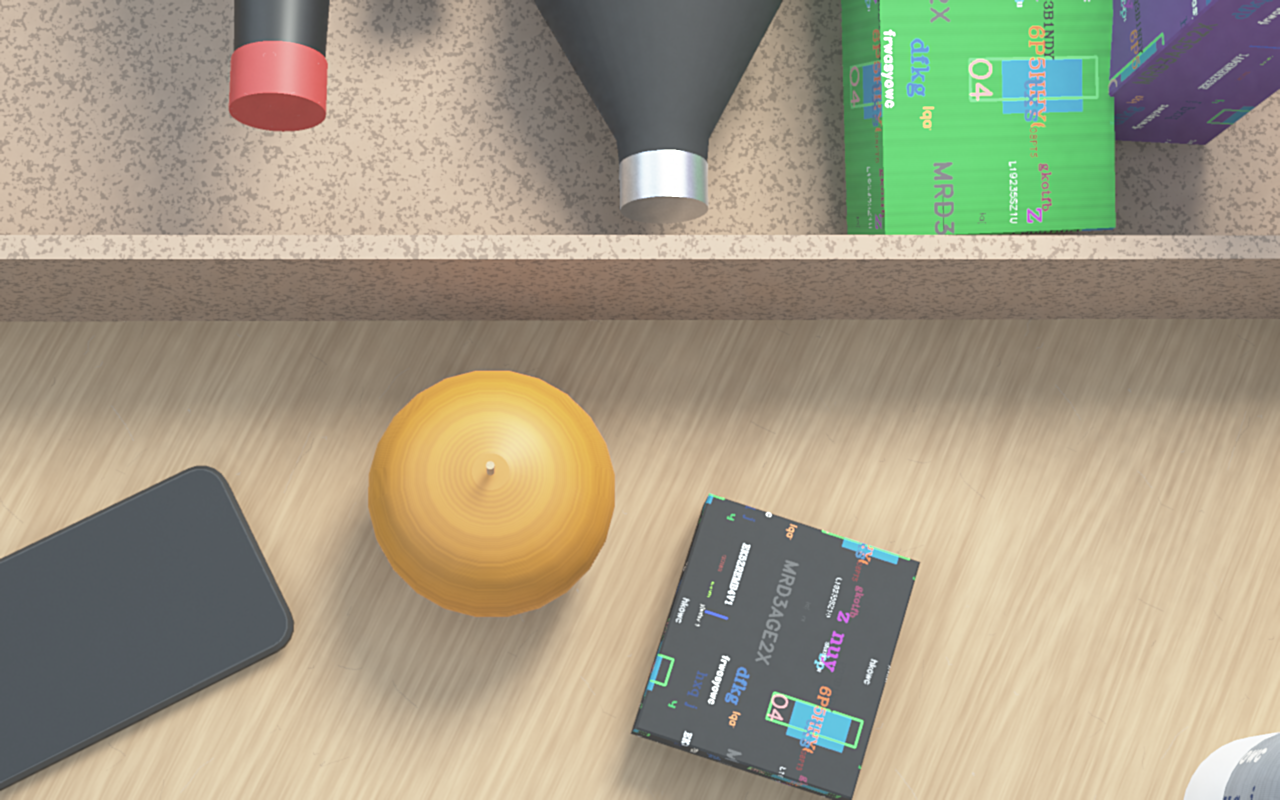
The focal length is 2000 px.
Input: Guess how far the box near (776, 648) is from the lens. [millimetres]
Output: 666 millimetres.
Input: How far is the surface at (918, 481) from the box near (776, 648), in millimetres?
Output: 88 millimetres.
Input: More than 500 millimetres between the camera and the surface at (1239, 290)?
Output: Yes.
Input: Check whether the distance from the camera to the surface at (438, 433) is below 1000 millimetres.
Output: Yes.
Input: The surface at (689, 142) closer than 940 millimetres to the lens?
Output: Yes.
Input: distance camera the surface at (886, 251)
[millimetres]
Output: 649 millimetres.
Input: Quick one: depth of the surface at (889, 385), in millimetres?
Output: 717 millimetres.
